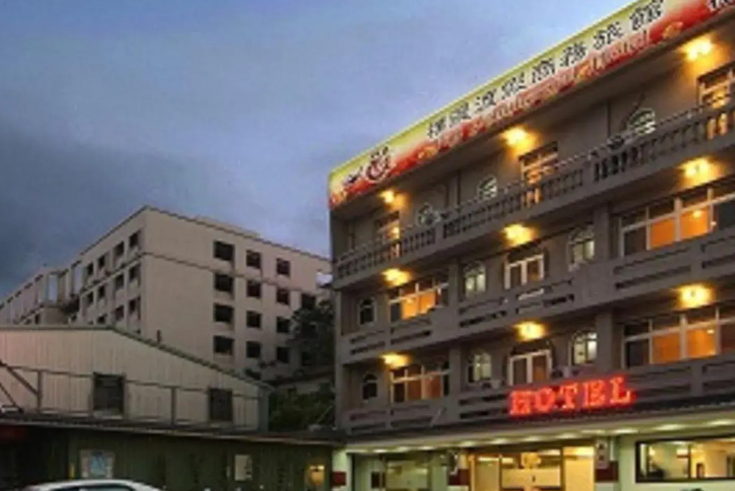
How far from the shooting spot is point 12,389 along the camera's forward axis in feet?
98.2

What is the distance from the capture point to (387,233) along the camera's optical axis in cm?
3874

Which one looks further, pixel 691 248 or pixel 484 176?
pixel 484 176

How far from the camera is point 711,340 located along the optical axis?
2667cm

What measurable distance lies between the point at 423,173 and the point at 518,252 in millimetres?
4992

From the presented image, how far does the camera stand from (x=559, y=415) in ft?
92.9

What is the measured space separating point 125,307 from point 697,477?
5818cm

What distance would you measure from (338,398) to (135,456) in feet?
37.9

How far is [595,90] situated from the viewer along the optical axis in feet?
96.6

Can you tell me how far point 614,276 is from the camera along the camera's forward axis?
2816cm

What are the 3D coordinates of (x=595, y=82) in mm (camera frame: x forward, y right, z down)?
(28955, 6230, -4460)

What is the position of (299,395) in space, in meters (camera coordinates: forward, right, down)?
(57.34, -3.71, 8.23)

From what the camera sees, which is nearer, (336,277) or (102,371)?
(102,371)

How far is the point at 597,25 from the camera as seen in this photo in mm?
29266

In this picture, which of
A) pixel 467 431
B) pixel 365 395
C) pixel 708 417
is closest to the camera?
pixel 708 417

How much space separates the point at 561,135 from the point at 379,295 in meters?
10.5

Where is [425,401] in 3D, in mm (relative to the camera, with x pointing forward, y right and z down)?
(34148, 1867, 5030)

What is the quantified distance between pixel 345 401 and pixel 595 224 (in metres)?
13.2

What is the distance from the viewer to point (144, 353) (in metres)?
33.7

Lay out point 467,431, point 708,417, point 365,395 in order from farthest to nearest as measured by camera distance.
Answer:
1. point 365,395
2. point 467,431
3. point 708,417

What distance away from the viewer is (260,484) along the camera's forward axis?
3208 centimetres

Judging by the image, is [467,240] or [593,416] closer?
[593,416]

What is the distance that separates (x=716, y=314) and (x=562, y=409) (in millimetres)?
4678
